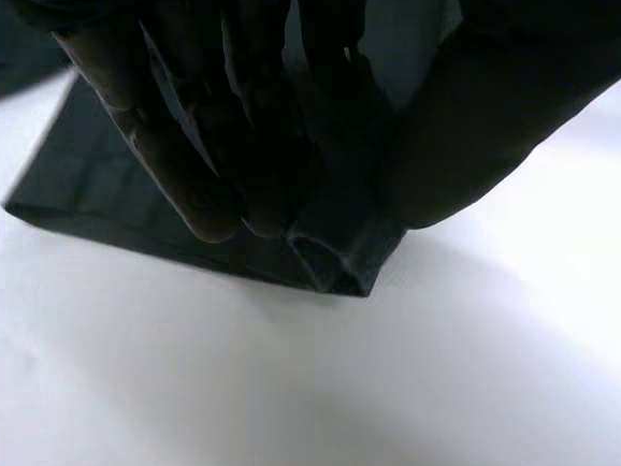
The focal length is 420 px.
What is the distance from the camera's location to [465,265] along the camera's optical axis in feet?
0.603

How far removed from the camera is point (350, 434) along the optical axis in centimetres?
16.5

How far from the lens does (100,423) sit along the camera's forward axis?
178 mm

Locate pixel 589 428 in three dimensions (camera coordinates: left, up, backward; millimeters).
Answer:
(-105, -74, -155)

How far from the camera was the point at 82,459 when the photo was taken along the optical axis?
0.174 m

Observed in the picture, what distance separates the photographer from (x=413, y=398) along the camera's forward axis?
167 mm

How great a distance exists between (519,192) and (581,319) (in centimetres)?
6.1

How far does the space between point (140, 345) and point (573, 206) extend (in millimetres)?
206

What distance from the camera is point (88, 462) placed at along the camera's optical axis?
173 millimetres

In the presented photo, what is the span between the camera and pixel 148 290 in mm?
200

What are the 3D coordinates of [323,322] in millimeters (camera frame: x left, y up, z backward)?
(-6, -39, -183)

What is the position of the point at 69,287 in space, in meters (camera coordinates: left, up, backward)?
(0.118, -0.027, -0.207)

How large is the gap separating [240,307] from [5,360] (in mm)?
113

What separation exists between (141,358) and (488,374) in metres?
0.148

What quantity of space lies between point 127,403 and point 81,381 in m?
0.025

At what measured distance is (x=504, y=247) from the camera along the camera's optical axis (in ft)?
0.606

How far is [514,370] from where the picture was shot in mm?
166
